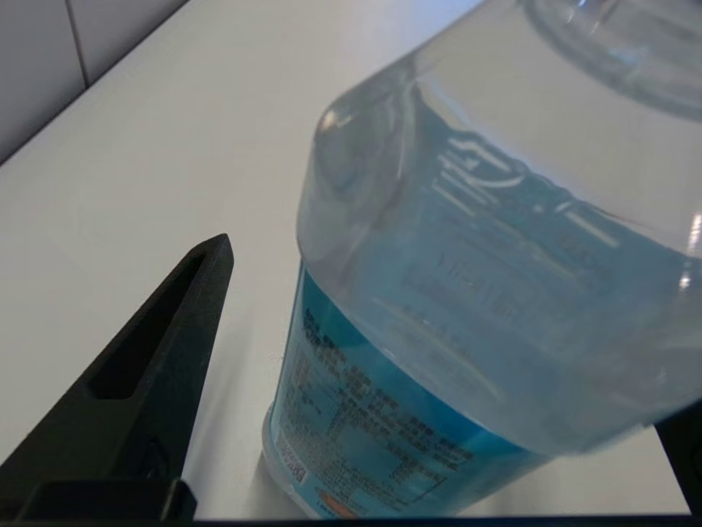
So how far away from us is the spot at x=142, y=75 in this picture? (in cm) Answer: 27.7 cm
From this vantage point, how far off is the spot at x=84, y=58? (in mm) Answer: 253 mm
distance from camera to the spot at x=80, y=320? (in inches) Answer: 7.0 in
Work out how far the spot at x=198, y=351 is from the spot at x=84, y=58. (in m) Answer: 0.226 m
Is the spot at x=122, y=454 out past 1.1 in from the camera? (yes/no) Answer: Yes
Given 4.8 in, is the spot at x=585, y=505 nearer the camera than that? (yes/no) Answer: No
